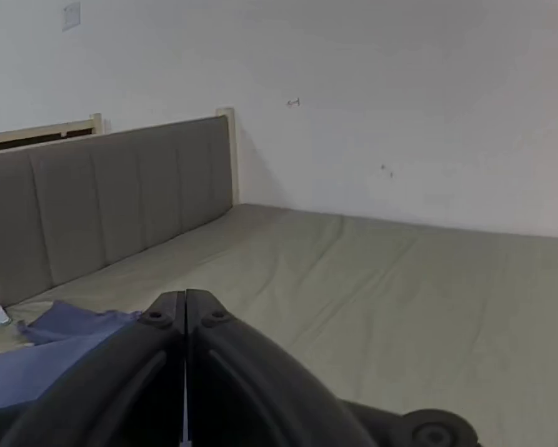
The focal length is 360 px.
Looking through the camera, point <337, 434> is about 2.3 in away.
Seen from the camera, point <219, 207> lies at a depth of 51.4 in.
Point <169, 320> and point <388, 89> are 44.2 in apart.
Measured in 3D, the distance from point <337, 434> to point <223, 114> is 52.3 in.
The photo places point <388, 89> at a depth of 41.5 in.
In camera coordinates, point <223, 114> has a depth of 50.7 in.
